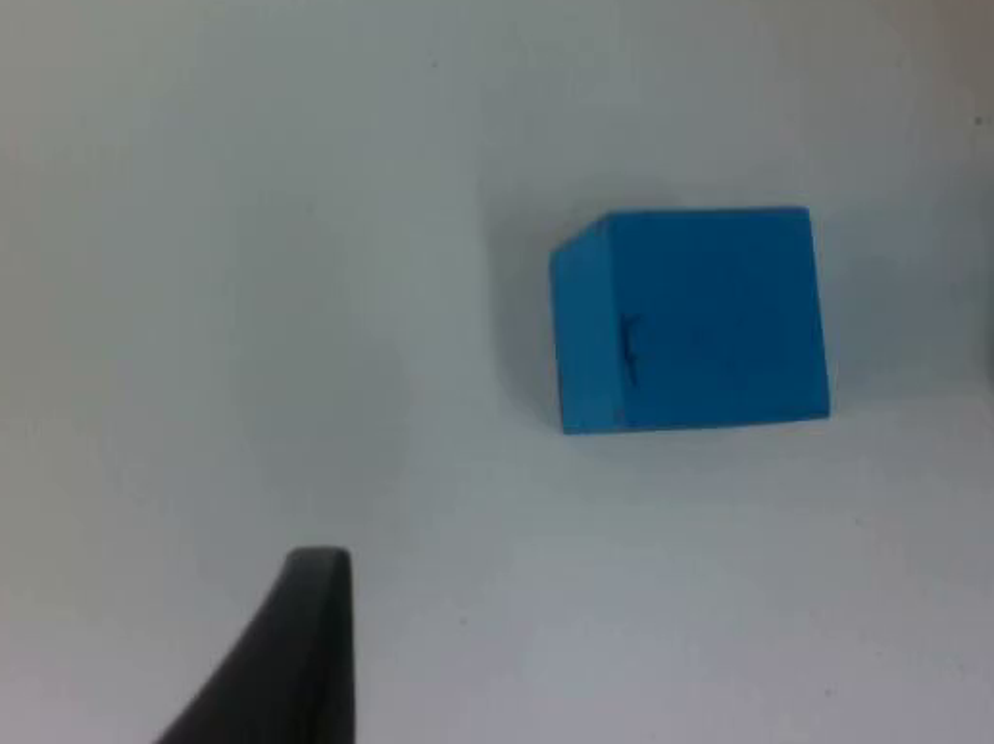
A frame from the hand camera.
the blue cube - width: 6.6 centimetres.
